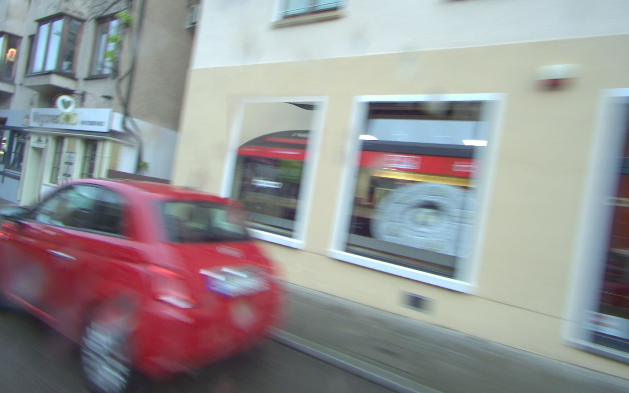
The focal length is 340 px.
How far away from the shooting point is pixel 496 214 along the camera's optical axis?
444 cm

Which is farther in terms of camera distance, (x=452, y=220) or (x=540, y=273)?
(x=452, y=220)

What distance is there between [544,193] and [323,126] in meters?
3.37

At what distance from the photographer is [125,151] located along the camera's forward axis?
9.96 metres

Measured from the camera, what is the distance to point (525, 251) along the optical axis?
423 cm

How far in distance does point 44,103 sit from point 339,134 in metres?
11.8

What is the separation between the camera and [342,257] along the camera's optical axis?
5444 millimetres

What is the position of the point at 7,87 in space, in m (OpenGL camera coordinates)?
(-11.91, 4.05, -13.34)

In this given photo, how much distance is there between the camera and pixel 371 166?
214 inches

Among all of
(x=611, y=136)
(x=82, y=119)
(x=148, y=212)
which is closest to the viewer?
(x=148, y=212)

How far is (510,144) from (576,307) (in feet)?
6.65

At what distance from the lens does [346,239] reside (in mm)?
5518

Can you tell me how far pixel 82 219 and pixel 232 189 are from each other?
430 cm

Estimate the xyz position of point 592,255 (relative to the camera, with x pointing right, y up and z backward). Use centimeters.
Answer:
(320, -66, -386)

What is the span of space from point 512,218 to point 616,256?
504 centimetres

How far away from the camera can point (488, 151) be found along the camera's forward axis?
4.55 metres

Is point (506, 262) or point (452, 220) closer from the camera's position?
point (506, 262)

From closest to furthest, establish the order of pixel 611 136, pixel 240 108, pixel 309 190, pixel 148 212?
pixel 148 212
pixel 611 136
pixel 309 190
pixel 240 108

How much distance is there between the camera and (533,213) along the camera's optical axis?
4.23 meters

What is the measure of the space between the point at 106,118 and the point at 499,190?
984 cm

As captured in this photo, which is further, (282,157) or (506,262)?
(282,157)

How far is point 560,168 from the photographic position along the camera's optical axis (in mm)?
4136

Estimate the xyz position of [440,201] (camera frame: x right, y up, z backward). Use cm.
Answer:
(181, -7, -485)
